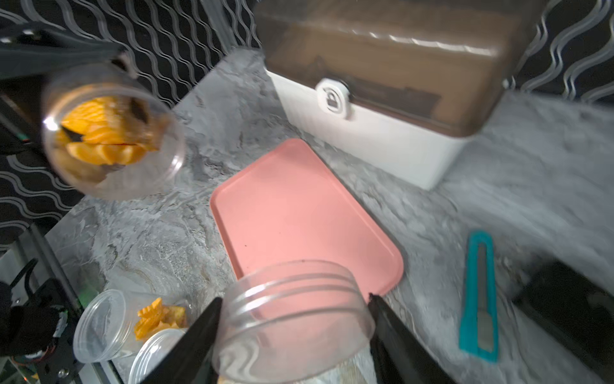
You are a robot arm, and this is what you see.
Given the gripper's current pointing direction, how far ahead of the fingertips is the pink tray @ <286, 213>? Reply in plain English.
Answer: The fingertips would draw level with the pink tray @ <286, 213> after a forward move of 25.6 centimeters.
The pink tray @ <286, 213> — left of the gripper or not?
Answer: Yes
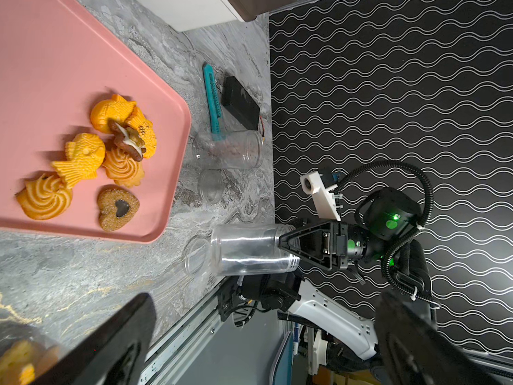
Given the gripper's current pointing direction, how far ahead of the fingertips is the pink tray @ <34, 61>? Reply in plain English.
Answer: The fingertips would draw level with the pink tray @ <34, 61> after a forward move of 17.7 centimeters.
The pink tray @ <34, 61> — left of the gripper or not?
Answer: Yes
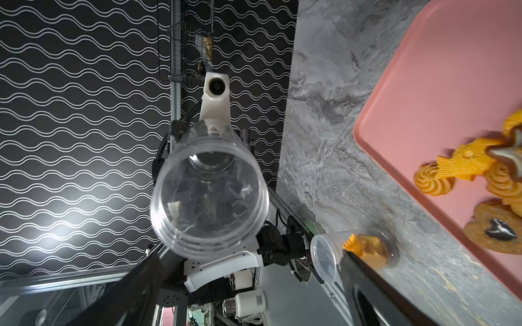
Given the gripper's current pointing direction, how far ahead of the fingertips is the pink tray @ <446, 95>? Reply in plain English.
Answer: The fingertips would draw level with the pink tray @ <446, 95> after a forward move of 18.6 centimeters.
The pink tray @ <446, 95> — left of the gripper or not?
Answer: No
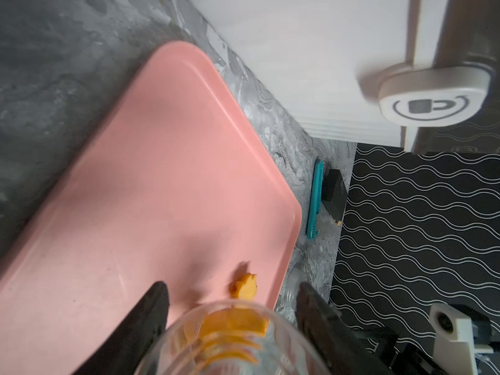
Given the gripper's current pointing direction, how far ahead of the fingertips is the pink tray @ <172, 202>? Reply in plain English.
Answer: The fingertips would draw level with the pink tray @ <172, 202> after a forward move of 6.4 centimeters.
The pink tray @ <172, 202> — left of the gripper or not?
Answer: Yes
